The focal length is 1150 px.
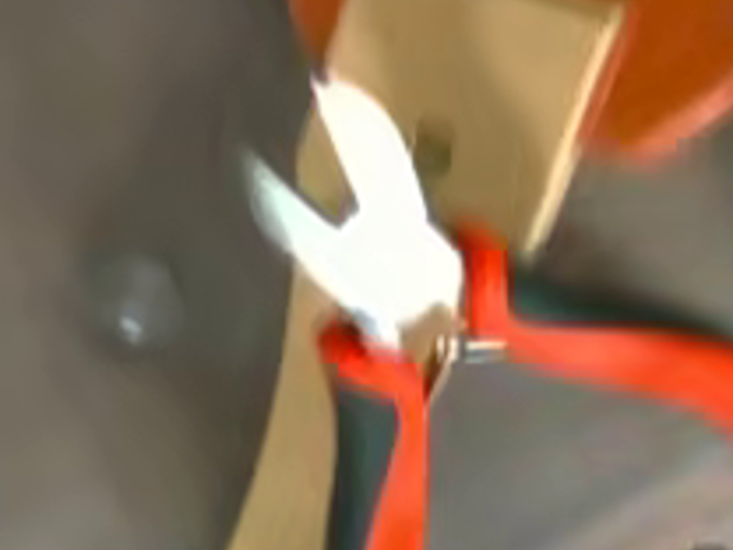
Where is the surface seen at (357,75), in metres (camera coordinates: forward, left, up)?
(0.148, 0.001, 0.026)

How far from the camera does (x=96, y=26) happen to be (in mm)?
171

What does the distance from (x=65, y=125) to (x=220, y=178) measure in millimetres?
25

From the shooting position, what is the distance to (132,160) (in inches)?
6.96

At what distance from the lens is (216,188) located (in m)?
0.18

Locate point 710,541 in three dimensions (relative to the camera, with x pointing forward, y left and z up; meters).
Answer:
(0.201, -0.059, -0.046)

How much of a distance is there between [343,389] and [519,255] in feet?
0.09

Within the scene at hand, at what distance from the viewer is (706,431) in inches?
7.71

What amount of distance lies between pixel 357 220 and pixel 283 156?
0.04m

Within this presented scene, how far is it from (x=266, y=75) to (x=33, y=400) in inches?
2.53

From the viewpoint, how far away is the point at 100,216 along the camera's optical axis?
178 mm

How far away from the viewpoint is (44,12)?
0.558 ft

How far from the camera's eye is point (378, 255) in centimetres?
14.4

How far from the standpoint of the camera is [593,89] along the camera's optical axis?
0.14 m

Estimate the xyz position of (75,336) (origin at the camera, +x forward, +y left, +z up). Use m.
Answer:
(0.183, 0.046, -0.010)

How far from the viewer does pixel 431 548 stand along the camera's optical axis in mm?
197
